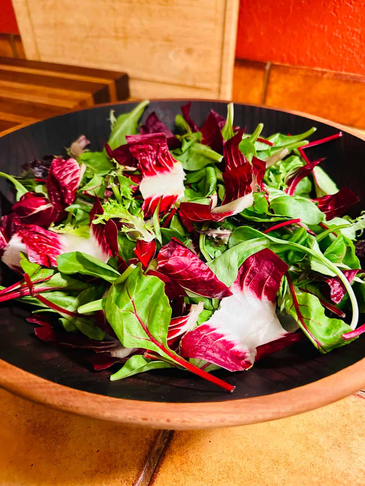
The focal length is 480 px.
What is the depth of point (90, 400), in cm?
24.9
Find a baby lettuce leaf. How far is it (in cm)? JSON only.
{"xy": [147, 319], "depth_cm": 30.0}
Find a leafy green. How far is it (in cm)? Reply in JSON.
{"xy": [316, 320], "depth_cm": 30.8}
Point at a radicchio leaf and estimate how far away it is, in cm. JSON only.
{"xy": [241, 317], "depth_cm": 32.2}
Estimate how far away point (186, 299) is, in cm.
33.2
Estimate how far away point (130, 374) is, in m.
0.288
